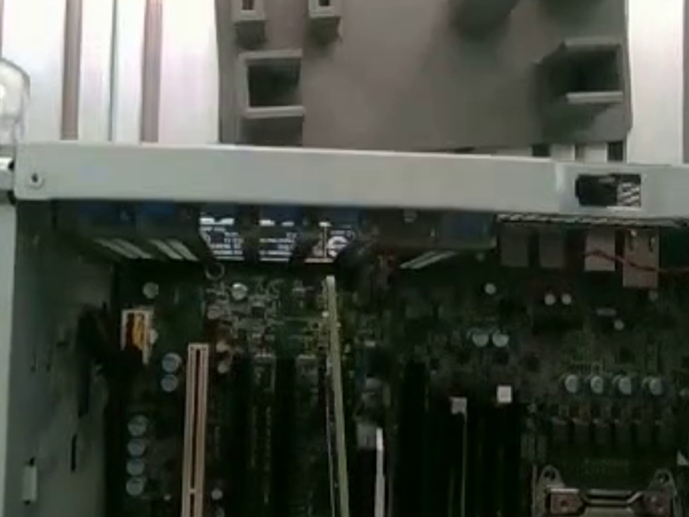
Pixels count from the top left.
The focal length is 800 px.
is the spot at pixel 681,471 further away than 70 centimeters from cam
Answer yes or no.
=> No.
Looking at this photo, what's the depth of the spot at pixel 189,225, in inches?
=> 10.6
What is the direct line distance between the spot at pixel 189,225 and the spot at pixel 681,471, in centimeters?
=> 27.3
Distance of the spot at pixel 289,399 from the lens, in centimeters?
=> 37.2
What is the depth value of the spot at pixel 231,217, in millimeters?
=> 255
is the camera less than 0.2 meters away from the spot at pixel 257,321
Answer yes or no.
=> No.
